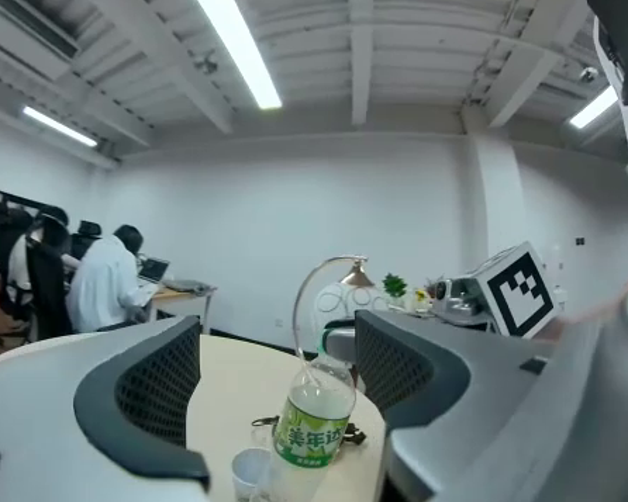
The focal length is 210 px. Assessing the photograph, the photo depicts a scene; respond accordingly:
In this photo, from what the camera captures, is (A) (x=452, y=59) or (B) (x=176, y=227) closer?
(A) (x=452, y=59)

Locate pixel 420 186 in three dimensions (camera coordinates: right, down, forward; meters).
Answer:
(1.236, -0.695, 2.272)

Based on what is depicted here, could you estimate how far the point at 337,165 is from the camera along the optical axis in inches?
92.96

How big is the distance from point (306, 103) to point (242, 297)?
254.1cm

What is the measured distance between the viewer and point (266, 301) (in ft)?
8.014

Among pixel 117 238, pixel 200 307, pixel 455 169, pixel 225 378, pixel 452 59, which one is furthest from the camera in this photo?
pixel 200 307

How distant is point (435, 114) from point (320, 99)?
57.46 inches

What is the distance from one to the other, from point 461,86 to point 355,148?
1.472 meters

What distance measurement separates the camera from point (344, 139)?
2.350m

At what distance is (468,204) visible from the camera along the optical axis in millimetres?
2219

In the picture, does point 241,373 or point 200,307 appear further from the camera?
point 200,307

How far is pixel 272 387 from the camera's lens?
61.4 centimetres

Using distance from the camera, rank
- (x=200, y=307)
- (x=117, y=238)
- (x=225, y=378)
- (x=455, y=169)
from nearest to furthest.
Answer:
1. (x=225, y=378)
2. (x=117, y=238)
3. (x=455, y=169)
4. (x=200, y=307)

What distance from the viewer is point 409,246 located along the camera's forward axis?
229.4cm

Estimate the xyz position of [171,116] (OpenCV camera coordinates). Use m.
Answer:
(-2.127, -1.989, 2.301)

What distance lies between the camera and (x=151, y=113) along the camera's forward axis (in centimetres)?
215.7

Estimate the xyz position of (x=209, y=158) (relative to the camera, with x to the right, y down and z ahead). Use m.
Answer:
(-1.471, -1.290, 2.547)

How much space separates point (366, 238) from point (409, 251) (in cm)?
48.5

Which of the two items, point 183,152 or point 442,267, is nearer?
point 442,267

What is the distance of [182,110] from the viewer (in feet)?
7.251

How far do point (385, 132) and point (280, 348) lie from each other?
2777 millimetres

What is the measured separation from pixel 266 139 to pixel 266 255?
147.7 cm

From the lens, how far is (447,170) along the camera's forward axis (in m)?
2.237
